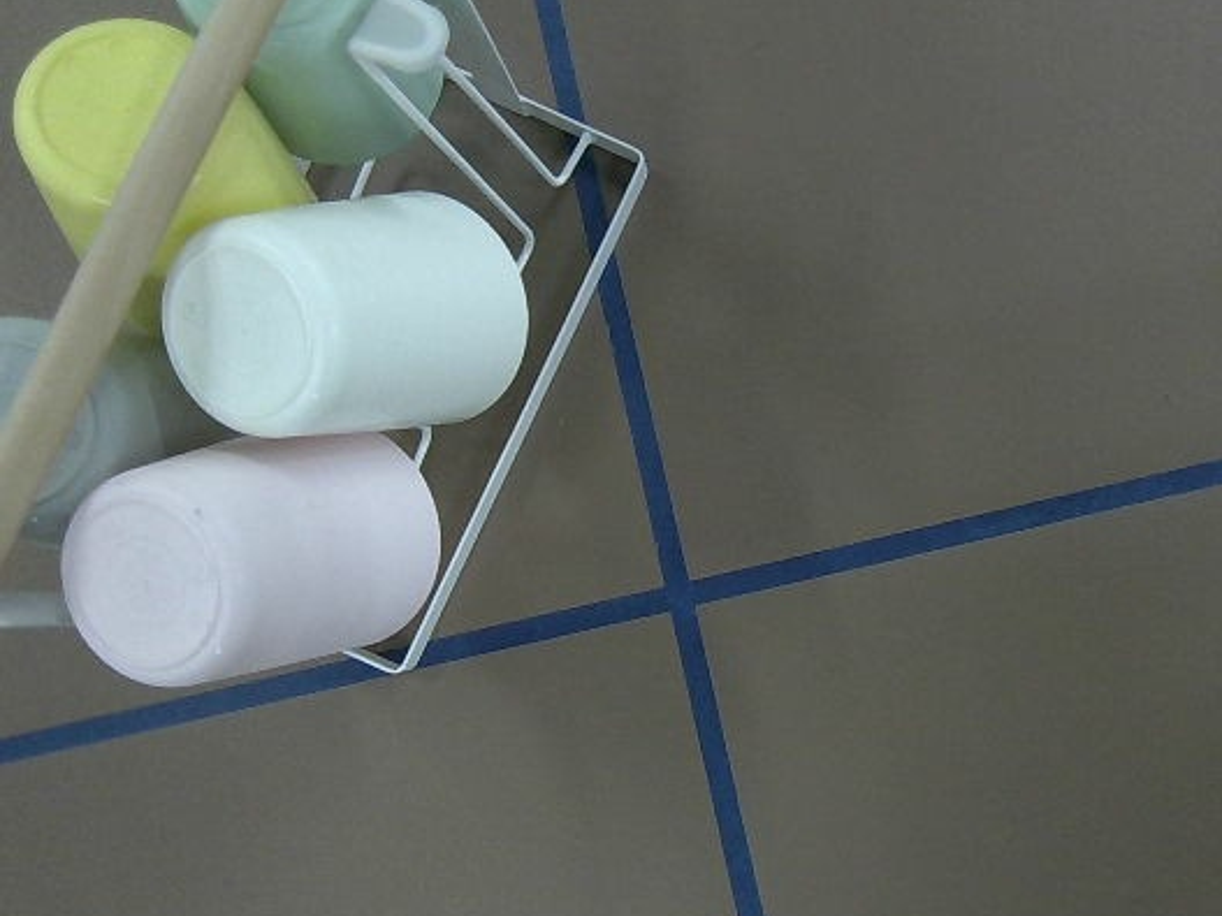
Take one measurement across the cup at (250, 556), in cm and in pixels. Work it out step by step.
True span ≈ 6.1 cm
Endpoints: (223, 443), (277, 664)
Apparent span = √((277 - 223)² + (664 - 443)²) = 228 px
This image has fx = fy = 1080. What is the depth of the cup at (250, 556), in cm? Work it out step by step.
Depth = focal length × true span / apparent span = 1080 × 6.1 / 228 = 28.9 cm
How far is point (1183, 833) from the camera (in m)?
0.415
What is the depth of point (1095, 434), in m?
0.426
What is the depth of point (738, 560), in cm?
42.8
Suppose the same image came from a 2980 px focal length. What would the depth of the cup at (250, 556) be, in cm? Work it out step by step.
Depth = focal length × true span / apparent span = 2980 × 6.1 / 228 = 79.7 cm
